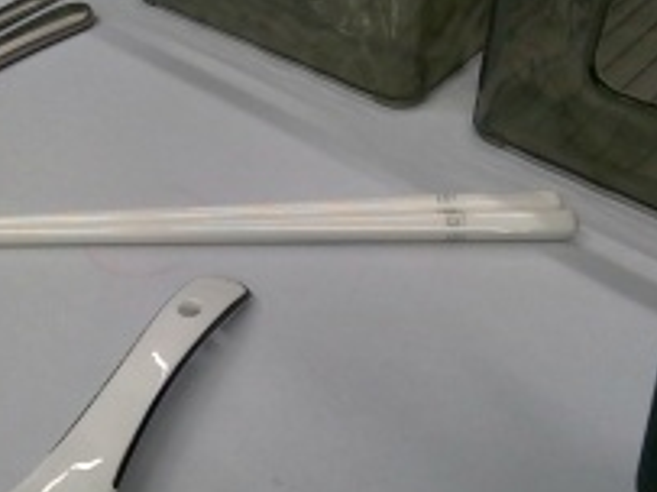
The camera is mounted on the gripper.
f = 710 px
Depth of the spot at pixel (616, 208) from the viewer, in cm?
Around 21.2 centimetres.
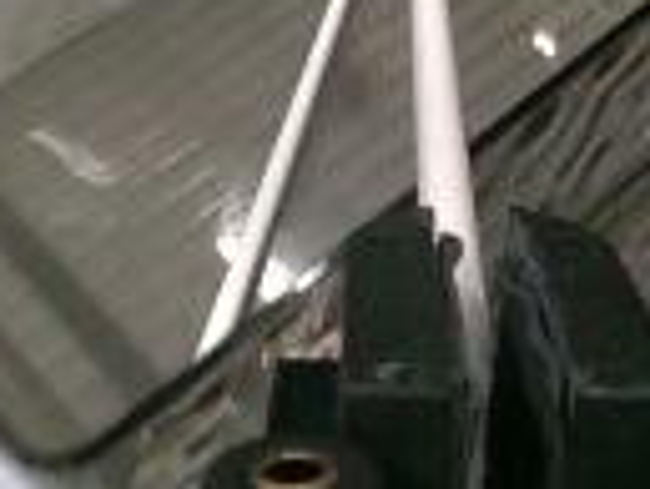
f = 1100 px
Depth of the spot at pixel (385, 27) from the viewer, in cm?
Around 32.1 centimetres.
